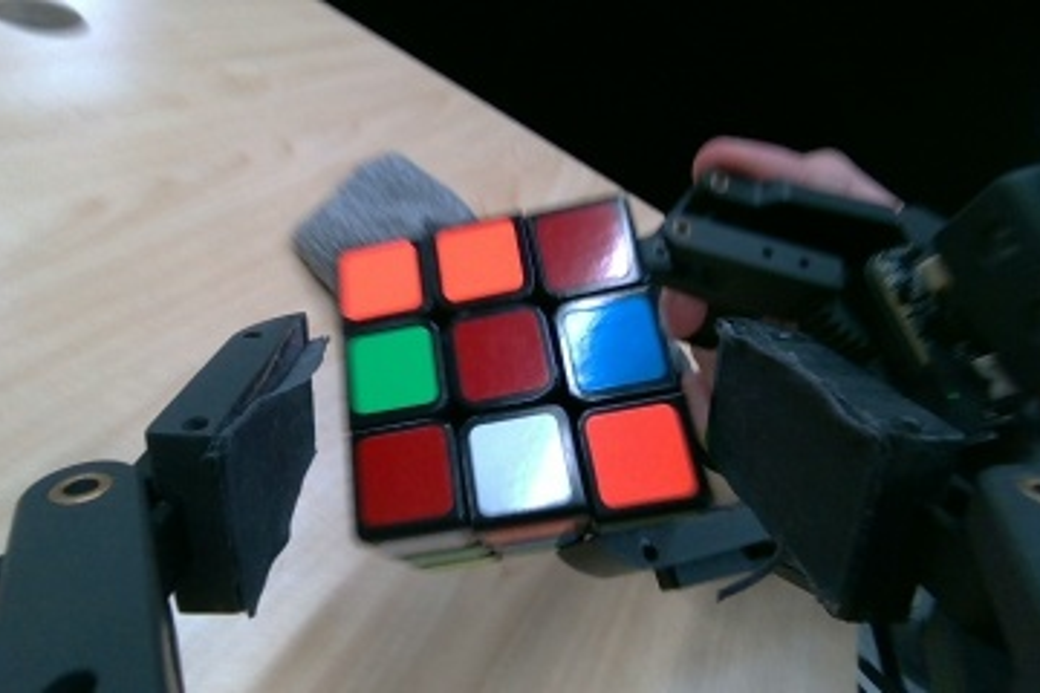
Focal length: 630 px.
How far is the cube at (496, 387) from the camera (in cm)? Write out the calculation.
Physical span ~ 6.6 cm
Edge pixels: (347, 416), (668, 356)
Span in the image = sqrt((668 - 347)**2 + (416 - 356)**2) = 327 px
Depth = focal length * physical span / span in the image = 630 * 6.6 / 327 = 12.7 cm
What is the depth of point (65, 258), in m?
0.235
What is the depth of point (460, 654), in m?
0.184
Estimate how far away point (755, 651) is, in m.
0.222
